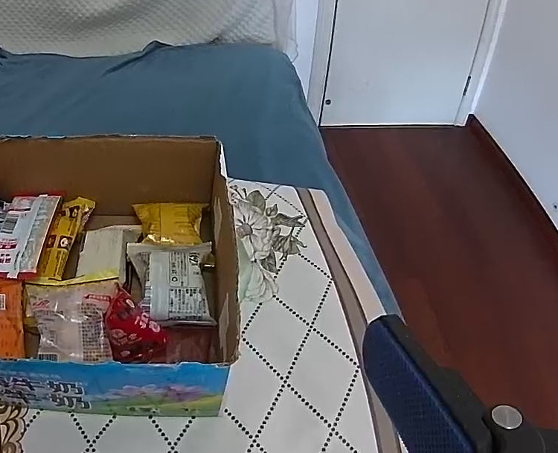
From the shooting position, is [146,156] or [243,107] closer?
[146,156]

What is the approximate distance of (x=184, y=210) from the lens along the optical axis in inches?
18.58

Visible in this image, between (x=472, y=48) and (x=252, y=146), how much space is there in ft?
4.820

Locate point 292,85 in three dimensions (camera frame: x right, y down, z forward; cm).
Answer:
(5.5, -45.1, 144.4)

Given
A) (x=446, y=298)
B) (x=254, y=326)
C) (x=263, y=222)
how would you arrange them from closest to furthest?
(x=254, y=326), (x=263, y=222), (x=446, y=298)

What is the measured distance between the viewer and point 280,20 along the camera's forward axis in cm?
162.9

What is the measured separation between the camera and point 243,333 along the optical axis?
429 millimetres

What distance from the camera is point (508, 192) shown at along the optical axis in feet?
6.563

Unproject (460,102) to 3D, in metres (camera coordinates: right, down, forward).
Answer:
(0.981, -0.617, 2.232)

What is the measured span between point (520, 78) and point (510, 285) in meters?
0.944

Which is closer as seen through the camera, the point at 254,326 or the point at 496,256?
the point at 254,326

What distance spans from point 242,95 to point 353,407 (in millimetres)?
1141

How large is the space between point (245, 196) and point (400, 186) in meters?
1.474

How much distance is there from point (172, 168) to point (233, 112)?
863mm

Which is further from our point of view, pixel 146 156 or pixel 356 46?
pixel 356 46

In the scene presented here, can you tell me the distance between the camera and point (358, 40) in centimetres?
187.4

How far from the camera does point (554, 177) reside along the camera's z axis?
174.5cm

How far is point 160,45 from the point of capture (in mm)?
1566

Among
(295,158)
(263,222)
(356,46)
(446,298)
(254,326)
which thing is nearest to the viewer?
(254,326)

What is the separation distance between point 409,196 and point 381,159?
244 millimetres

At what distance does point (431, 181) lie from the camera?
6.497ft

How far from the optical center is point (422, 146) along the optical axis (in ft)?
7.093

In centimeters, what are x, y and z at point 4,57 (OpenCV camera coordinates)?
(-100.9, -63.3, 140.7)
